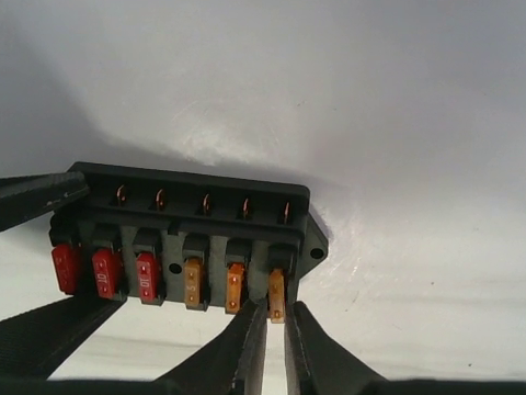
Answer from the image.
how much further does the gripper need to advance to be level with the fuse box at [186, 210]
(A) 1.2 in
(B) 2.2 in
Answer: (A) 1.2 in
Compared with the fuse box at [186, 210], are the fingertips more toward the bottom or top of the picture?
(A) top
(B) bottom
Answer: (B) bottom
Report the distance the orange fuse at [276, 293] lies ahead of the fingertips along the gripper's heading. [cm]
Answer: 0.5 cm
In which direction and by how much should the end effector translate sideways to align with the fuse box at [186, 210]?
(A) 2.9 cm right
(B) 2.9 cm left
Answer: (B) 2.9 cm left
